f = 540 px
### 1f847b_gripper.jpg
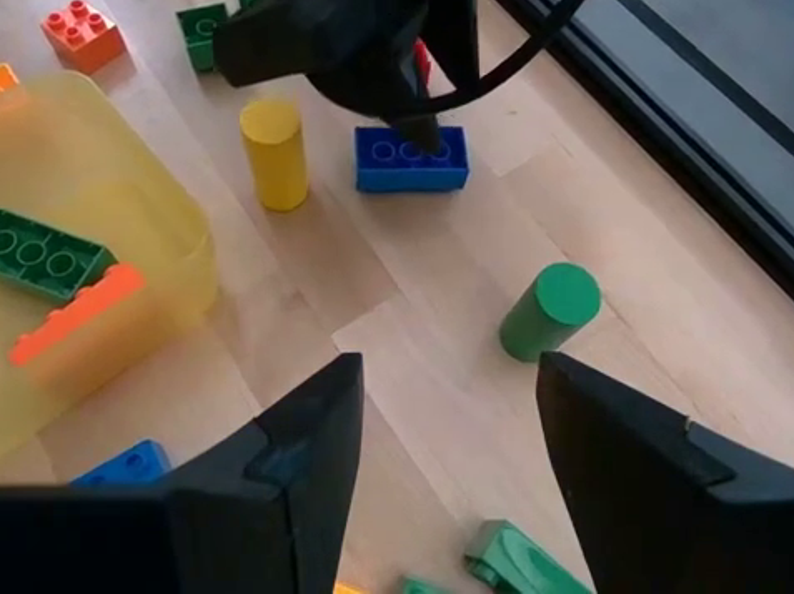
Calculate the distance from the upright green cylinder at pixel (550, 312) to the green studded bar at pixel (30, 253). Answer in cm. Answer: 25.3 centimeters
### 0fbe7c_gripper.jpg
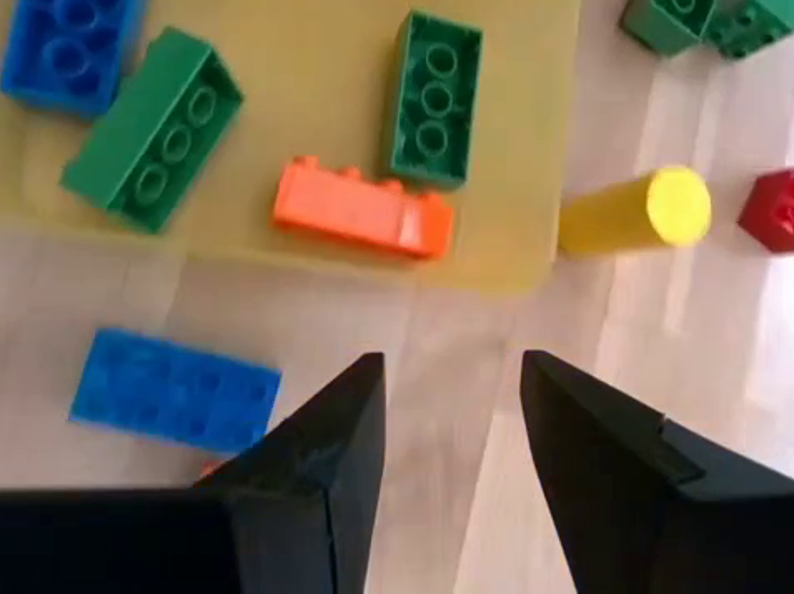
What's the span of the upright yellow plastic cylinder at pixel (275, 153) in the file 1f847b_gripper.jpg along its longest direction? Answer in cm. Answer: 6.4 centimeters
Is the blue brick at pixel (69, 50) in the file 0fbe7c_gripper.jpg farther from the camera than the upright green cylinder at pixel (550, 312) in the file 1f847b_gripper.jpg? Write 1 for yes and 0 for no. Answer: 0
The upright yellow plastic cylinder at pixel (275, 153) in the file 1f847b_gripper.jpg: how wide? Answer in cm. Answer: 2.7 centimeters
